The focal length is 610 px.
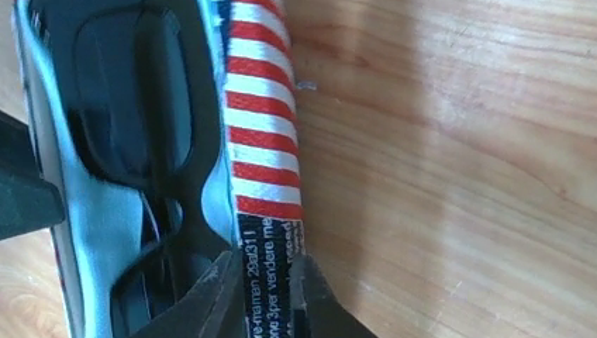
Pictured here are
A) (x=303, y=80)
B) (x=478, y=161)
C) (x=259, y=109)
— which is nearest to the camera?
(x=259, y=109)

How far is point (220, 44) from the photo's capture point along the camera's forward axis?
0.471ft

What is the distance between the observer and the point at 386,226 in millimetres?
183

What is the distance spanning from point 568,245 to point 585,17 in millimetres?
56

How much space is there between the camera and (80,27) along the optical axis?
6.86 inches

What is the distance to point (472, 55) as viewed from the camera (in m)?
0.156

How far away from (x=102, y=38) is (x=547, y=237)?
0.441ft

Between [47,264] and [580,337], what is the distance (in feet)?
0.802

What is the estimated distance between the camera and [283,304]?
0.470 feet

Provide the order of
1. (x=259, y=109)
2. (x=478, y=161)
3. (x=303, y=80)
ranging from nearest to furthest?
(x=259, y=109)
(x=478, y=161)
(x=303, y=80)

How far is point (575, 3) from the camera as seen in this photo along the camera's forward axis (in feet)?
0.456

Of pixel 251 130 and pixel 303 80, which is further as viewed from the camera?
pixel 303 80

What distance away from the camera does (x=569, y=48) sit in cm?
14.2

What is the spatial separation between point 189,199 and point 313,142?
4.2cm

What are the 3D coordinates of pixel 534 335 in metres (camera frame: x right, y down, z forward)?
(0.065, 0.046, 0.166)

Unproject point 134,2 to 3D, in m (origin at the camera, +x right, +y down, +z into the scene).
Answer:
(-0.047, -0.048, 0.174)

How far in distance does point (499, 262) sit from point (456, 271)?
0.51 inches

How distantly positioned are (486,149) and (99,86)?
0.362 ft

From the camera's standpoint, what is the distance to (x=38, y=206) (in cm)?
17.8

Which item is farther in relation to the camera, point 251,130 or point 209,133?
point 209,133

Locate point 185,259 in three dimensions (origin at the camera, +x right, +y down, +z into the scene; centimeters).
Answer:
(-3.5, 2.8, 18.5)

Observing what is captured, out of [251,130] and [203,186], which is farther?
[203,186]

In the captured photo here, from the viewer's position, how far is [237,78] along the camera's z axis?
140 mm
